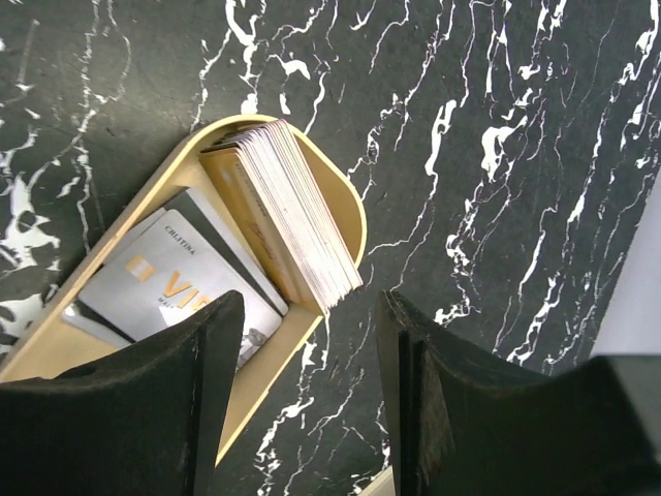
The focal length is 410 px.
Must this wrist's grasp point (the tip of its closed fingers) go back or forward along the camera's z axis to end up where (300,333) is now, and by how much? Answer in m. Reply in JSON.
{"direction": "forward", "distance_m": 0.063}

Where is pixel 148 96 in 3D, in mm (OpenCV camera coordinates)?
(-86, -73, 188)

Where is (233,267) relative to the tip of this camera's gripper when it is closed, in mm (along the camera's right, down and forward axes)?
(-41, -9, 55)

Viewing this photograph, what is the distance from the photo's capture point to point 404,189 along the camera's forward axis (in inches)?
10.56

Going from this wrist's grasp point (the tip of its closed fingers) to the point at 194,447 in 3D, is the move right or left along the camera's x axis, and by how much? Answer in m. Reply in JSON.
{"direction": "left", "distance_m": 0.022}

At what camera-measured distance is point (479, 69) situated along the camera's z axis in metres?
0.277

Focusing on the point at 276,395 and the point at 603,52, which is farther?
the point at 603,52

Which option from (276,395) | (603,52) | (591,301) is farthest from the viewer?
(591,301)

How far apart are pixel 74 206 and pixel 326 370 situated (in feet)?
0.573

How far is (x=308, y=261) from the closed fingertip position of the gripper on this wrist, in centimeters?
3.3

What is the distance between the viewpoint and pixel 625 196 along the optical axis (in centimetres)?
39.4

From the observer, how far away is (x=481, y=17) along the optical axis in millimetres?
268

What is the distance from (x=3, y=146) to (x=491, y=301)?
326 millimetres

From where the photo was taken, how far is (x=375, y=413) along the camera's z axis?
300 millimetres

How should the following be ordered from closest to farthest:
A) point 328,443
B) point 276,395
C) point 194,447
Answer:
point 194,447 → point 276,395 → point 328,443

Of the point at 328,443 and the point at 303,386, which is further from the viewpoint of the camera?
the point at 328,443

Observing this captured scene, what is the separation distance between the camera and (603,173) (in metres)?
0.369

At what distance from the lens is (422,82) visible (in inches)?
10.14

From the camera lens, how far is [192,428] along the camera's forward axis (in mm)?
89

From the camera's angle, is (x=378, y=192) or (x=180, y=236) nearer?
(x=180, y=236)

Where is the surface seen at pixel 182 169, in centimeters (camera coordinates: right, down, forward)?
(-7.2, -3.9, 19.5)

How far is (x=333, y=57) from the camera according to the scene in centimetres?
22.6

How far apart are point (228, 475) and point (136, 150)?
200mm

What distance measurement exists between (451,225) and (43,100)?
0.813 feet

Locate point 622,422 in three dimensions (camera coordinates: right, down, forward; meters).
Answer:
(0.025, 0.014, 0.034)

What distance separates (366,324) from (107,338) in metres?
0.156

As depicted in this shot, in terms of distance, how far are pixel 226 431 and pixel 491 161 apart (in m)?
0.251
